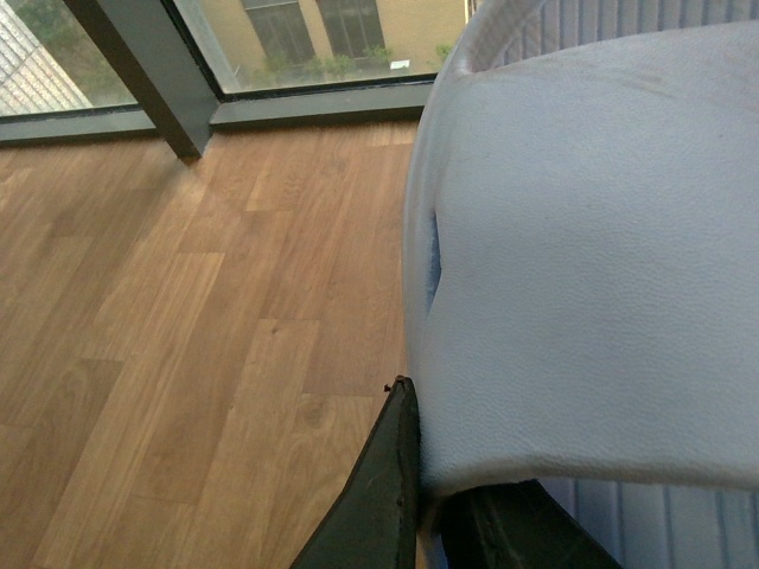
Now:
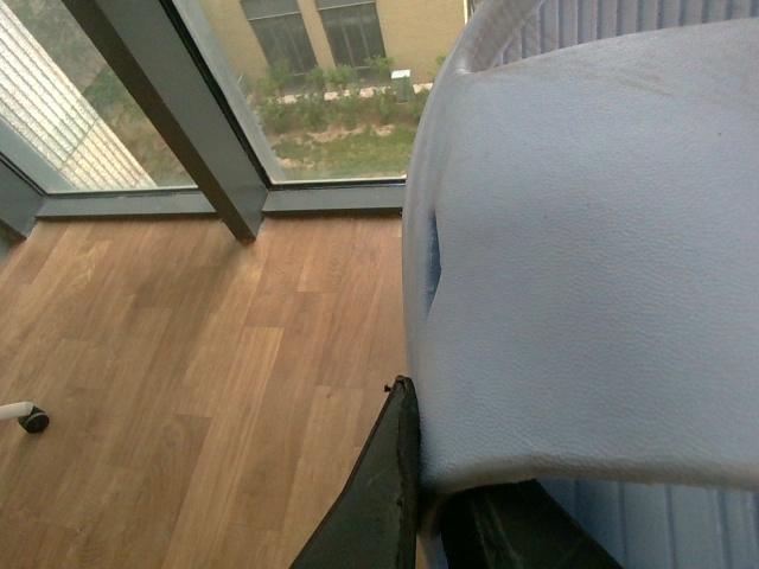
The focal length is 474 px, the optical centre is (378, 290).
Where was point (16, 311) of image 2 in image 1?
out of view
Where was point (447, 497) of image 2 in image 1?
on the gripper
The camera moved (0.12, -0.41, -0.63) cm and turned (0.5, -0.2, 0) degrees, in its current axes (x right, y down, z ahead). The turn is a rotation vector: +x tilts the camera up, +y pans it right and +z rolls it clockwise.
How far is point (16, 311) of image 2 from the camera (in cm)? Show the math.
In image 1: out of view, so can't triangulate
Depth ≈ 126.5 cm
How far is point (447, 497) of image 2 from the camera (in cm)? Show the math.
In image 1: it moves with the camera, so can't triangulate
Depth ≈ 7.1 cm
